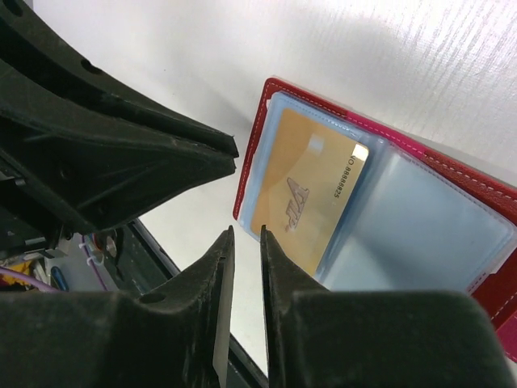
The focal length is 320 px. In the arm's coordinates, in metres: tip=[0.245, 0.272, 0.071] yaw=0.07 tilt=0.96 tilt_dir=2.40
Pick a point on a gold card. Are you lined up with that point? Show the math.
Gold card: pixel (317, 163)
Where the gripper would land if lowered vertically: (303, 217)
Offset right in the picture ≈ 0.008 m
Offset up in the picture ≈ 0.032 m
Picture right, in the arm's axes = (cos(yaw), sin(yaw)) = (cos(0.07), sin(0.07)) = (0.998, 0.070)
Picture up, in the arm's axes = (-sin(yaw), cos(yaw)) = (-0.070, 0.998)
Move = offset right · picture right + offset up · picture up = 0.008 · (0.998, 0.070) + 0.032 · (-0.070, 0.998) = (0.006, 0.032) m
New position = tip + move = (0.245, 0.272) + (0.006, 0.032) = (0.251, 0.304) m
Length of the move = √(0.006² + 0.032²) = 0.033 m
Lined up (within 0.02 m)? 0.033 ≥ 0.02, so no
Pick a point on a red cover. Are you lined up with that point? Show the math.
Red cover: pixel (496, 294)
Where the gripper would land if lowered vertically: (303, 217)
Offset right in the picture ≈ 0.091 m
Offset up in the picture ≈ -0.015 m
Picture right, in the arm's axes = (cos(yaw), sin(yaw)) = (cos(0.07), sin(0.07)) = (0.998, 0.070)
Picture up, in the arm's axes = (-sin(yaw), cos(yaw)) = (-0.070, 0.998)
Move = offset right · picture right + offset up · picture up = 0.091 · (0.998, 0.070) + (-0.015) · (-0.070, 0.998) = (0.092, -0.009) m
New position = tip + move = (0.245, 0.272) + (0.092, -0.009) = (0.337, 0.263) m
Length of the move = √(0.092² + (-0.009)²) = 0.092 m
Lined up (within 0.02 m)? 0.092 ≥ 0.02, so no
